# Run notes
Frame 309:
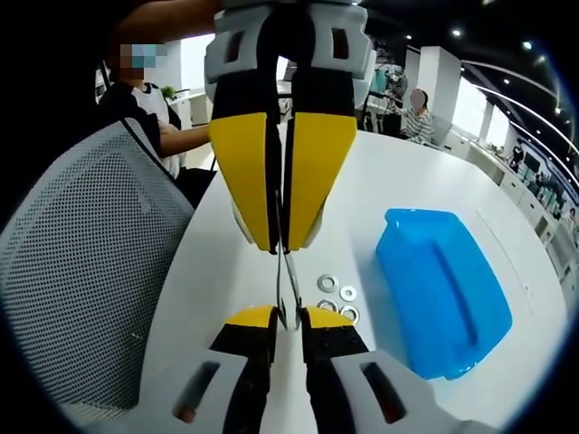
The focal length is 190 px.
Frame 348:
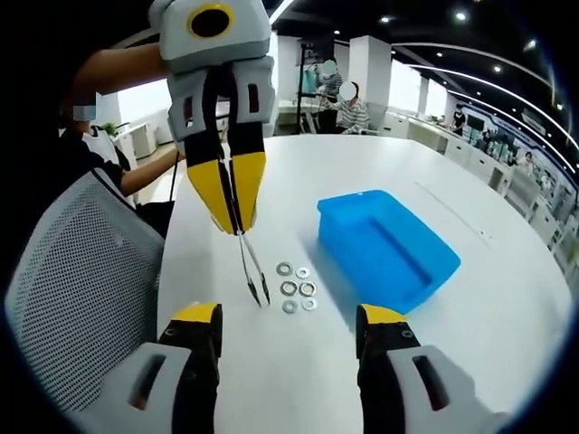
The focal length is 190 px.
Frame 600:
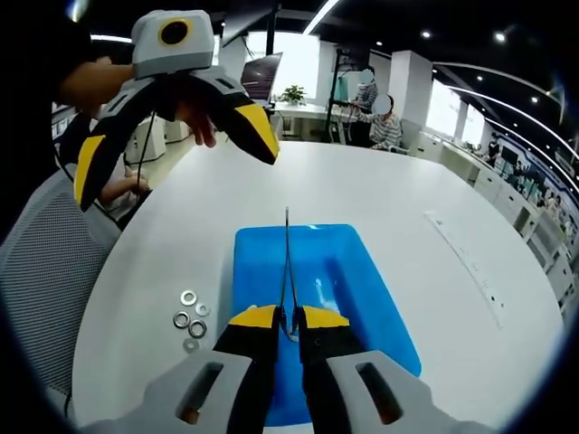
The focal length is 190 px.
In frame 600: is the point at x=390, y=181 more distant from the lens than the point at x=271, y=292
Yes.

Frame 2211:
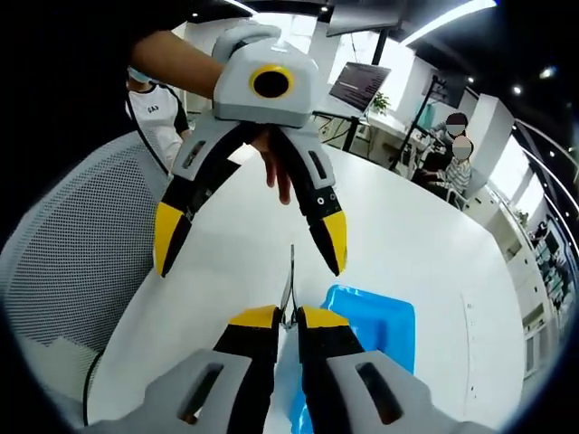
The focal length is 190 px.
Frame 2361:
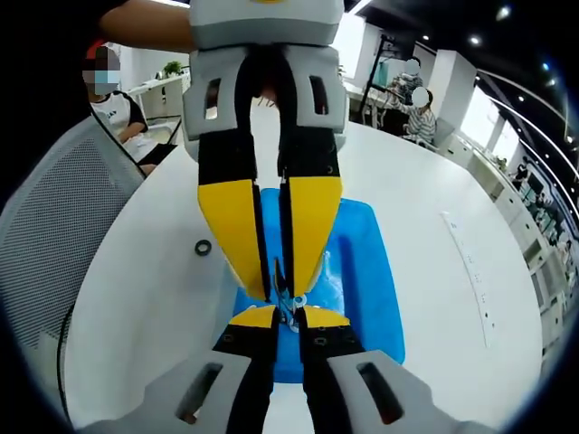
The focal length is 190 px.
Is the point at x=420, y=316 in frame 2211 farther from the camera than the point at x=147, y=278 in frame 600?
Yes.

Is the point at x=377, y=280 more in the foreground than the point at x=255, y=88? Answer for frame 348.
No.

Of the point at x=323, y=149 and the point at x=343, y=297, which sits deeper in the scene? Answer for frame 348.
The point at x=323, y=149.

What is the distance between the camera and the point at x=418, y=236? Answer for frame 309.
0.196 m.

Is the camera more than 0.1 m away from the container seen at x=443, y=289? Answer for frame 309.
Yes.

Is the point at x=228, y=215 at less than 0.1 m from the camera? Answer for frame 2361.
Yes.

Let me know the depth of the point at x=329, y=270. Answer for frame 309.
0.182 m.

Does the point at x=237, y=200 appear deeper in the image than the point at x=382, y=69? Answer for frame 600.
No.

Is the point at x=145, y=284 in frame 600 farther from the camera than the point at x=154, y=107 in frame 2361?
No.

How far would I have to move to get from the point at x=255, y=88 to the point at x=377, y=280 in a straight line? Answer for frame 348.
0.182 m.

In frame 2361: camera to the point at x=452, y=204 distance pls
0.355 m.

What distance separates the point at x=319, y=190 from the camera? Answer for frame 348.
0.367 m.

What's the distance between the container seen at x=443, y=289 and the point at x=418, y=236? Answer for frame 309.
0.074 m.

